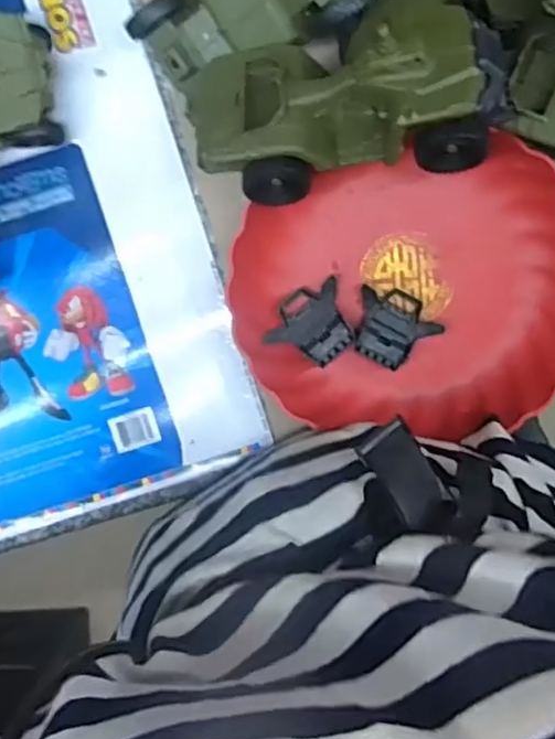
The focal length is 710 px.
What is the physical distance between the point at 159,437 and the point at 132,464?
30 millimetres

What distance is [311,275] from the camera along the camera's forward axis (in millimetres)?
532

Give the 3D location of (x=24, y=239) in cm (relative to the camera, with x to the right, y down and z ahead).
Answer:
(-19.1, -9.9, 54.5)

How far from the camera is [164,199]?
1.754 ft

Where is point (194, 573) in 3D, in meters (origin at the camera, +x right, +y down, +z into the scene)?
(-0.046, 0.113, 0.409)

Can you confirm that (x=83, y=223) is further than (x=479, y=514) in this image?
Yes

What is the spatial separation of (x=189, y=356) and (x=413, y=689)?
347 mm

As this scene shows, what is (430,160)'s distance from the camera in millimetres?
424

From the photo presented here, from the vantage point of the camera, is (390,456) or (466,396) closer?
(390,456)

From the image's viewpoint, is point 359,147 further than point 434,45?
Yes

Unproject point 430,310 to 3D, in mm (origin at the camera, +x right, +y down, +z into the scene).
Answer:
(116, -45, 531)

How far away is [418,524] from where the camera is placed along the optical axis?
0.359 meters

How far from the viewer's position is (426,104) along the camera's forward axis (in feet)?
1.255

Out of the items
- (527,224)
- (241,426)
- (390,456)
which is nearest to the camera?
(390,456)

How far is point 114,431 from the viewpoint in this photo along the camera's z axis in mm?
561

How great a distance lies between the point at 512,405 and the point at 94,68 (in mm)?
399

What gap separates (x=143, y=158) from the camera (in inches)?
21.00

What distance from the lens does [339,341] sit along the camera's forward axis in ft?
1.730

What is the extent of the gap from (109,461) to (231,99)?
289 millimetres

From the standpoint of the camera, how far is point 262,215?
19.45 inches

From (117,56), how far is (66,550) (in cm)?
109.0

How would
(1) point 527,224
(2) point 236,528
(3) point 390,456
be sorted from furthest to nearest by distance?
(1) point 527,224
(2) point 236,528
(3) point 390,456

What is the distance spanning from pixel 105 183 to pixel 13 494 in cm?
25.1
